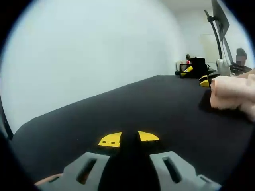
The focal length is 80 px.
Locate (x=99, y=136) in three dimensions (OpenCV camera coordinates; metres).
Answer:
(-0.050, 0.067, 0.123)

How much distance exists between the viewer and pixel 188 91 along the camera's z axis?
0.24 m

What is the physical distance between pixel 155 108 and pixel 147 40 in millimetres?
735

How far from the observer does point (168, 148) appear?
0.08 m

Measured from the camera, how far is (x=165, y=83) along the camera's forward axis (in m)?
0.40

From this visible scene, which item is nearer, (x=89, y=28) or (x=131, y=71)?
(x=89, y=28)

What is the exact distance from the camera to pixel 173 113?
0.14m

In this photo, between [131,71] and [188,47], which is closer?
[131,71]

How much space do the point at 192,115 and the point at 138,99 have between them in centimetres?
17.1

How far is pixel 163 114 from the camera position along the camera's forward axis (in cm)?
15.4

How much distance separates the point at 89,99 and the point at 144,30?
75.0 cm

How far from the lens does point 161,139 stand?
0.318 ft

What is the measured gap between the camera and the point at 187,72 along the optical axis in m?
0.47

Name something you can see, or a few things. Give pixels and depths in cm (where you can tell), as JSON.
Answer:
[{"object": "pink towel", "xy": [232, 93]}, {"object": "black table", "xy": [119, 107], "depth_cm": 22.5}, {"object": "seated person", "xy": [241, 58]}]

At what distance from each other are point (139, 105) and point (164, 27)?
132.3 cm

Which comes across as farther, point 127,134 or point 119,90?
point 119,90

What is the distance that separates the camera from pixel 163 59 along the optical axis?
2.818ft

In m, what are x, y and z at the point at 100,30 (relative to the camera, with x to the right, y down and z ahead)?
(-0.181, -0.406, 0.384)
